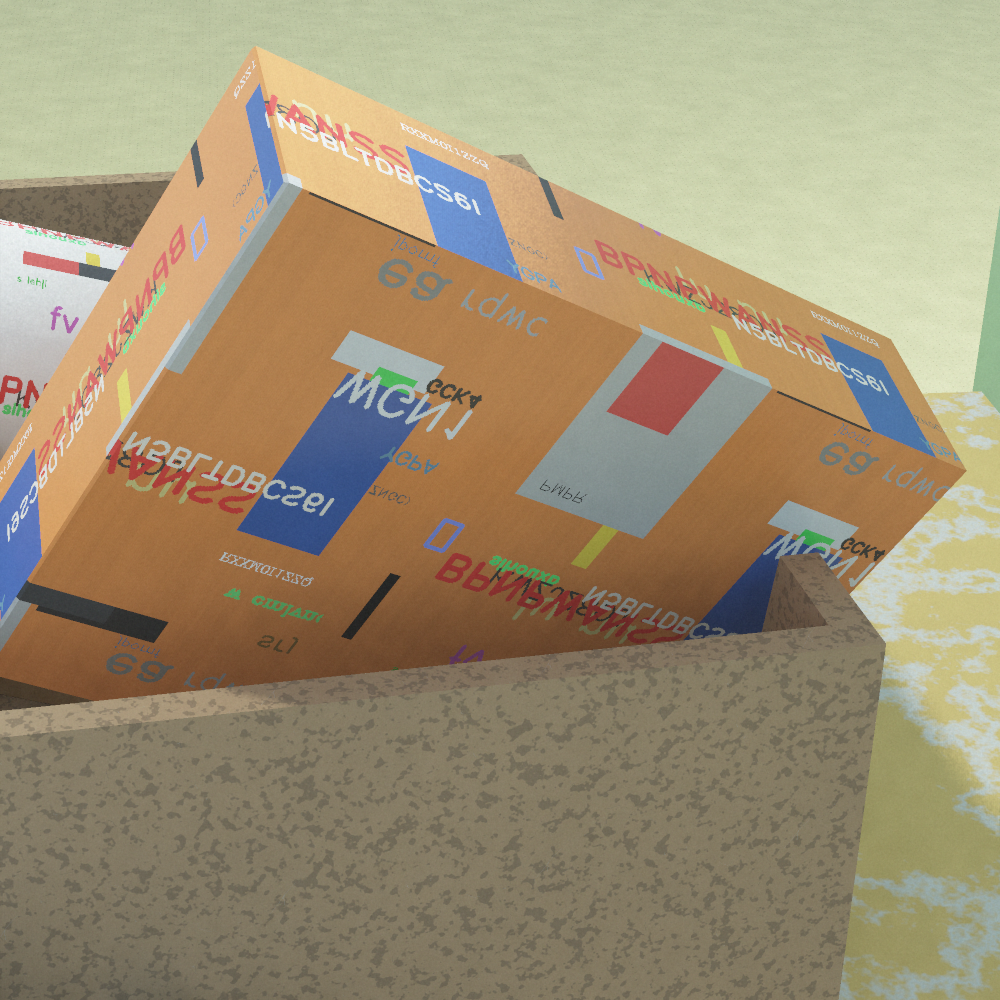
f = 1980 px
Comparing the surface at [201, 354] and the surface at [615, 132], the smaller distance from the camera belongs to the surface at [201, 354].
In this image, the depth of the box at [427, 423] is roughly 48.0 cm.
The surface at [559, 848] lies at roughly 50.8 cm from the camera.
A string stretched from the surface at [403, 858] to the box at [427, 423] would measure 11.1 cm.
